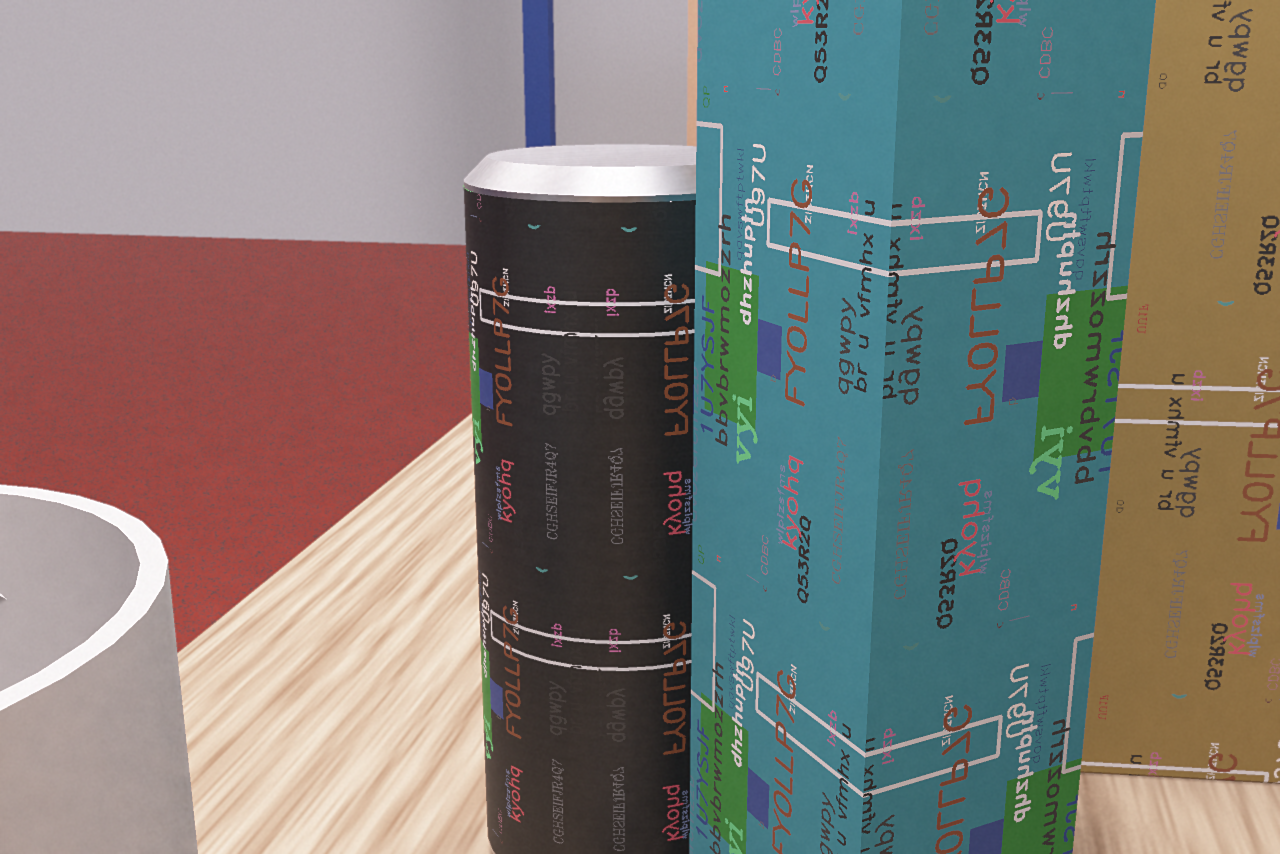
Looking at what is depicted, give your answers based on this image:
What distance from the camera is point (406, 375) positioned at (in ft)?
10.374

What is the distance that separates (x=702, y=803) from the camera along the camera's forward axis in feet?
0.720

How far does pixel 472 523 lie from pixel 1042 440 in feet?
0.962

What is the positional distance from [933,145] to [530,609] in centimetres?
11.3

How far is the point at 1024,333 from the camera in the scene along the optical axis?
17.0cm

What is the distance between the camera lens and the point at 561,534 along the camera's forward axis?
0.744 ft

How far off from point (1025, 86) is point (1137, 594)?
0.154m

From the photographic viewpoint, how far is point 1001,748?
18.7 cm

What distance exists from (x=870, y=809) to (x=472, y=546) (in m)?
0.263

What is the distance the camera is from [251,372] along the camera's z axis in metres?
3.193

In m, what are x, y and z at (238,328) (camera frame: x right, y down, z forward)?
(-1.077, -0.264, 3.671)

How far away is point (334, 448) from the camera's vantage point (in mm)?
2605

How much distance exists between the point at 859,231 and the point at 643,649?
0.312 ft

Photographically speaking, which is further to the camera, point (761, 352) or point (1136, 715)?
point (1136, 715)

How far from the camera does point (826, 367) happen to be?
0.565ft

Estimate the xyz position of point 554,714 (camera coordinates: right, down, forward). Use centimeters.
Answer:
(-1.5, 5.0, 23.7)

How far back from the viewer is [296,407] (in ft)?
9.489

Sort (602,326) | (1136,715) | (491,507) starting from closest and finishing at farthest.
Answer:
(602,326) < (491,507) < (1136,715)

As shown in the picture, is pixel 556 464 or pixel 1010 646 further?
pixel 556 464

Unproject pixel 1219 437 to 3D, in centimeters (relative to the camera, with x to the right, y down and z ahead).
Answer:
(11.5, 0.2, 27.2)

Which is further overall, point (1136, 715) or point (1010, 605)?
point (1136, 715)

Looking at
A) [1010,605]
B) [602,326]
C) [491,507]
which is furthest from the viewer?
[491,507]

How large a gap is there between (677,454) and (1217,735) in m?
0.147
